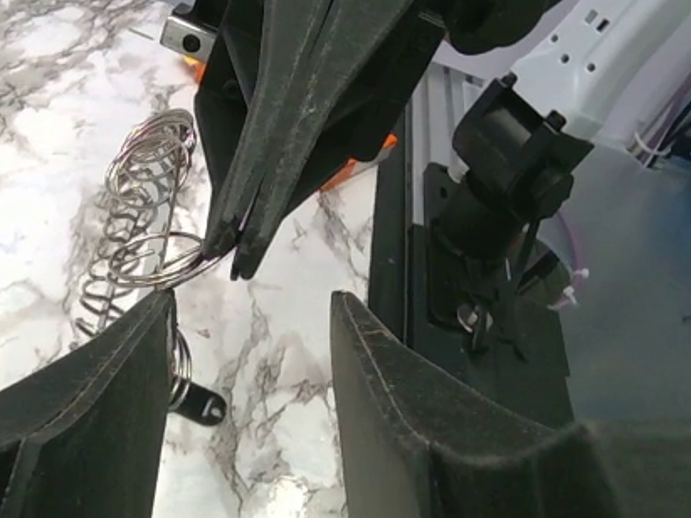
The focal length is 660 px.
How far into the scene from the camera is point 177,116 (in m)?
0.541

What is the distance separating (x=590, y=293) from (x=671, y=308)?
84mm

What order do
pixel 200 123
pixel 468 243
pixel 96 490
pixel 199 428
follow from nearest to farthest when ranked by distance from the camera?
pixel 96 490 < pixel 200 123 < pixel 199 428 < pixel 468 243

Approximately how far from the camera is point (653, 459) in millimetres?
35

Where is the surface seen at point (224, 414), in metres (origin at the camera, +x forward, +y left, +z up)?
(0.390, 0.072, -0.092)

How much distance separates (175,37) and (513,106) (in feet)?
1.076

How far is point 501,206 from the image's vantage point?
516mm

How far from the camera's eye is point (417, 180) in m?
0.631

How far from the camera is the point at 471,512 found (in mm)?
50

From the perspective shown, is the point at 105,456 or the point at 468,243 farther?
the point at 468,243

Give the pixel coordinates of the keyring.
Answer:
(143, 253)

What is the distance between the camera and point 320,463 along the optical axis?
1.295 feet

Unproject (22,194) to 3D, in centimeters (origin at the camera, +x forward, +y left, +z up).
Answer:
(44.5, 22.9, 4.6)

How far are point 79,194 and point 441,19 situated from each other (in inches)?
13.76

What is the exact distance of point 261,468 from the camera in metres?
0.378

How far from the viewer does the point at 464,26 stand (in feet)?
0.947

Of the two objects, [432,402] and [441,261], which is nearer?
[432,402]

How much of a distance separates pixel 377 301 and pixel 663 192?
1.438 ft
